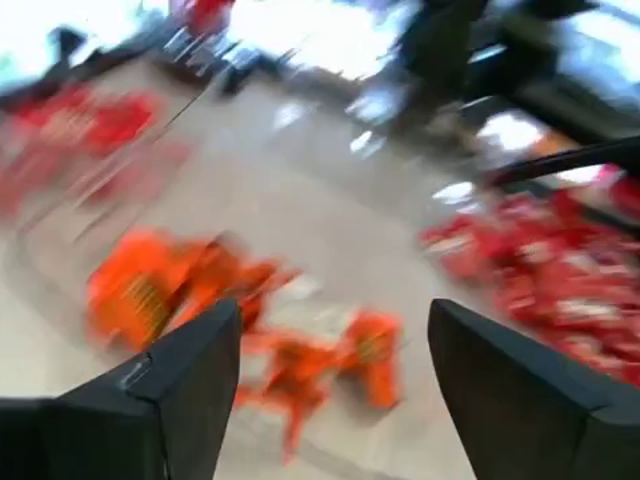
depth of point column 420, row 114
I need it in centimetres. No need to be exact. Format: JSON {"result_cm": 62}
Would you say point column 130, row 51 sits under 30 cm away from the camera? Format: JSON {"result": false}
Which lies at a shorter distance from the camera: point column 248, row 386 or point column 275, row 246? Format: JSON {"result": "point column 248, row 386"}
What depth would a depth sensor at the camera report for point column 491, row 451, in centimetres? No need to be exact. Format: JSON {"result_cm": 8}
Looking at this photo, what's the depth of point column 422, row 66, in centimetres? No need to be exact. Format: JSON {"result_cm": 56}
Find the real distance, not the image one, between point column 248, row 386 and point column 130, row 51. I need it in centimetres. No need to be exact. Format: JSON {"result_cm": 46}
